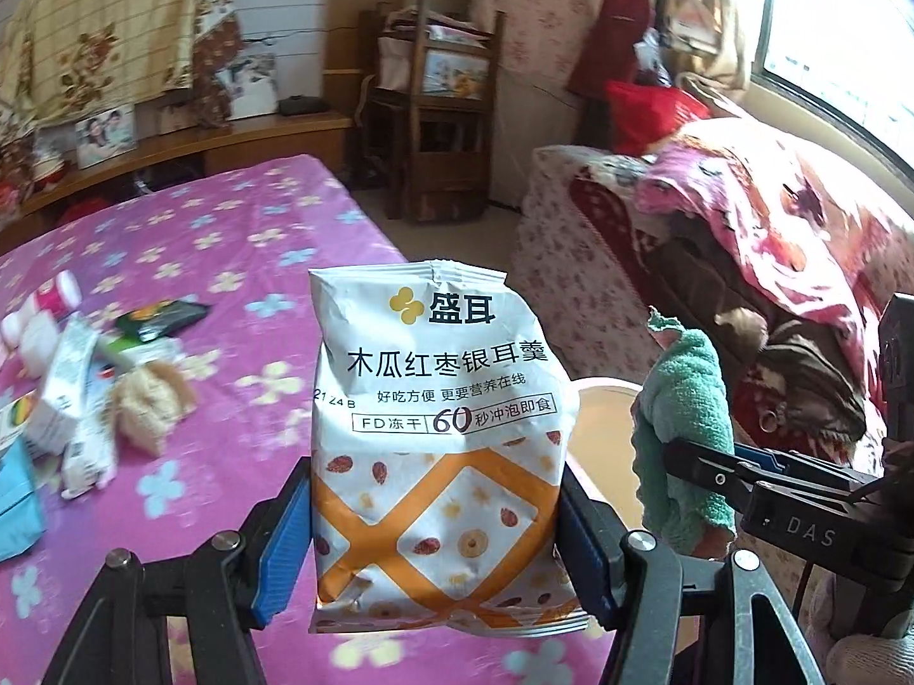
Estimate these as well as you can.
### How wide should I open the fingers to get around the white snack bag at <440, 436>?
about 6.7 centimetres

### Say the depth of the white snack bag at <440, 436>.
about 10.0 centimetres

